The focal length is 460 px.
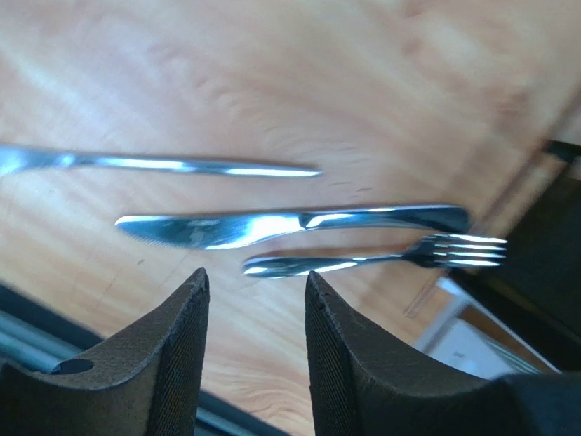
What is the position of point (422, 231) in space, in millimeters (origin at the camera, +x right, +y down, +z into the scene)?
(86, 9, 308)

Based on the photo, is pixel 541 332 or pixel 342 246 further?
pixel 342 246

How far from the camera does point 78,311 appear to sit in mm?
283

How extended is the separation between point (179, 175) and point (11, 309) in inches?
5.53

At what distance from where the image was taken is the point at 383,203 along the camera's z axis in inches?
11.70

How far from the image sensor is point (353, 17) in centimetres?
25.8

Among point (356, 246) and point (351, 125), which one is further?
point (356, 246)

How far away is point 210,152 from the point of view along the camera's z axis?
26.7 centimetres

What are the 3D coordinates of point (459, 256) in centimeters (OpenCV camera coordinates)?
(11.3, 2.6, 31.4)

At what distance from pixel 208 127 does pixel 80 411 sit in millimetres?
232

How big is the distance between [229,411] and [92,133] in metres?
0.22

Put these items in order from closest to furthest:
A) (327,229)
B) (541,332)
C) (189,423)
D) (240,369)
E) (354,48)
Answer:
1. (189,423)
2. (541,332)
3. (354,48)
4. (327,229)
5. (240,369)

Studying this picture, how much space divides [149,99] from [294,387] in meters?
0.22

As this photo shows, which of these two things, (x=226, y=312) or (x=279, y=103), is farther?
(x=226, y=312)

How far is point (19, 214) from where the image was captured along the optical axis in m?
0.26

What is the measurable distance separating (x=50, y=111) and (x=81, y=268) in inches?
3.78

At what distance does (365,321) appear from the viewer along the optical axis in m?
0.10

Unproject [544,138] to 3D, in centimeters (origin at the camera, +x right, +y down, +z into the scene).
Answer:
(16.2, -5.1, 30.3)

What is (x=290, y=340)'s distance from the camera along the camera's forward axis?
31.7 cm

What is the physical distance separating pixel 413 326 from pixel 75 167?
24.9 cm

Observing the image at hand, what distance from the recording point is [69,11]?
9.10 inches

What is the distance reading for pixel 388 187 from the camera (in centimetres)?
29.4

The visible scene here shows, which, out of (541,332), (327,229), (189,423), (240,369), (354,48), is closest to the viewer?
(189,423)
